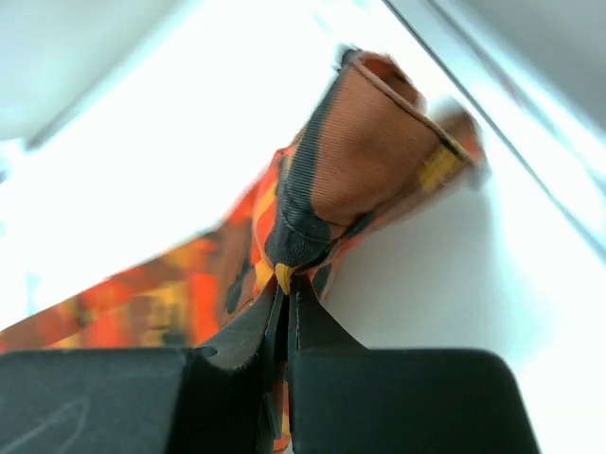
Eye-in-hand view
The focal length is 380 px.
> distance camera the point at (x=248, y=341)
Around 7.9 centimeters.
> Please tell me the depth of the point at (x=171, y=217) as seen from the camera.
Depth: 41.7 centimeters.
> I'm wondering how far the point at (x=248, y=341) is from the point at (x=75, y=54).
Close to 65.8 centimeters.
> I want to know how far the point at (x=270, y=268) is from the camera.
Somewhere near 12.2 centimeters.
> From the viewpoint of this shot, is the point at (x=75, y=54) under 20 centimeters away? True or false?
False.
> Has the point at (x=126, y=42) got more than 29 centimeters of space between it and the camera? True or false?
True.
